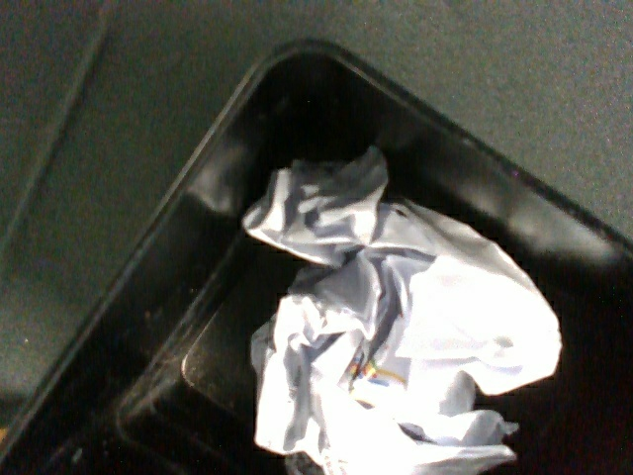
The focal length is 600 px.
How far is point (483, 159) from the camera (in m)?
0.086
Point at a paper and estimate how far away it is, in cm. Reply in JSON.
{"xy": [409, 314], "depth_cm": 11.4}
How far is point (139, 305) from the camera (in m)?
0.105
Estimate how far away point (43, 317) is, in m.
0.219
